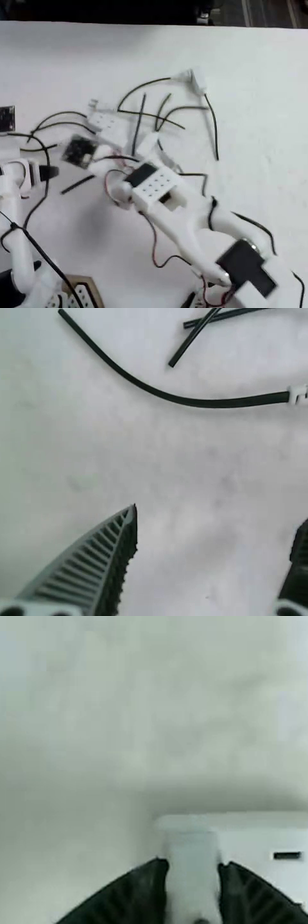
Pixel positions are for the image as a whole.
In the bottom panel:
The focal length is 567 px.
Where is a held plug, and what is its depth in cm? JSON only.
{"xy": [188, 850], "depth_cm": 13.3}
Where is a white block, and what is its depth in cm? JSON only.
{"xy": [288, 863], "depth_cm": 15.7}
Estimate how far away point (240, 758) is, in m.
0.153
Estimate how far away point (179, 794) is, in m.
0.153
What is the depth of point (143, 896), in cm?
12.1
